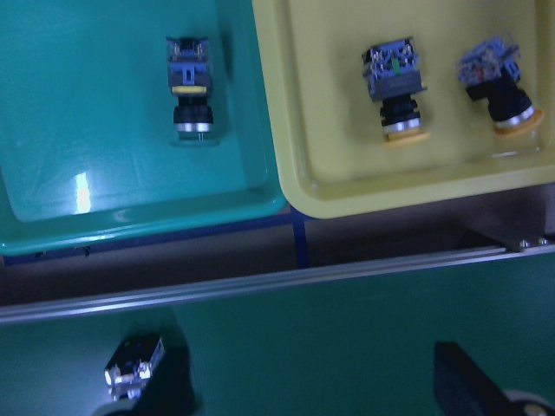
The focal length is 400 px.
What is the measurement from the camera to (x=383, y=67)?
29.6 cm

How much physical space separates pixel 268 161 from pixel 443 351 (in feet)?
0.721

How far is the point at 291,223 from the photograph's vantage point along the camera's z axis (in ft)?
1.132

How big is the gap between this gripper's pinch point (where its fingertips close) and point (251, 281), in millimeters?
138

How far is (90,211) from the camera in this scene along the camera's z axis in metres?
0.329

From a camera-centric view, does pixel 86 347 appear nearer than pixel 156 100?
Yes

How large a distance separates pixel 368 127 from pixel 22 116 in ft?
0.894

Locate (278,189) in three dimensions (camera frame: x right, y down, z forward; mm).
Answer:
(0, -15, 317)

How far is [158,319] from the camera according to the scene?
282mm

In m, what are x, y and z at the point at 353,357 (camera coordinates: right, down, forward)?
(0.054, 0.110, 0.297)

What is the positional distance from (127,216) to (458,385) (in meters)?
0.269

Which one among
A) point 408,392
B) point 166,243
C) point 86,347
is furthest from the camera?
point 166,243

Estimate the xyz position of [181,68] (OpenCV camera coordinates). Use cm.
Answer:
(-6.8, -9.7, 28.0)

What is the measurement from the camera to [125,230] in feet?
1.020

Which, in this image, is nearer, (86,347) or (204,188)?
(86,347)

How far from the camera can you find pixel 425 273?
0.287 metres

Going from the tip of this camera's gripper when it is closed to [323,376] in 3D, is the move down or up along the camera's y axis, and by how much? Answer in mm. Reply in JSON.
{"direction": "down", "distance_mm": 67}

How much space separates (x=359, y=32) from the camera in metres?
0.315

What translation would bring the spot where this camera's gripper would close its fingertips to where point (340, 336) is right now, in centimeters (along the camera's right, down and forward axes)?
(3.2, 3.6, 13.2)

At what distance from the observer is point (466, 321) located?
297mm

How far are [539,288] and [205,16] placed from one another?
1.052ft

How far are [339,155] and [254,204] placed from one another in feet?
0.271

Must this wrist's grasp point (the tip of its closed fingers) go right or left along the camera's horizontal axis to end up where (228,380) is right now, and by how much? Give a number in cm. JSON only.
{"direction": "left", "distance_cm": 4.9}

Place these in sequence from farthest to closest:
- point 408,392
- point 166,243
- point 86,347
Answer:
point 166,243 → point 408,392 → point 86,347

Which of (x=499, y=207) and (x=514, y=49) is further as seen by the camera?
(x=499, y=207)

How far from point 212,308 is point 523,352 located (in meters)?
0.237

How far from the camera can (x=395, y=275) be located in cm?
28.6
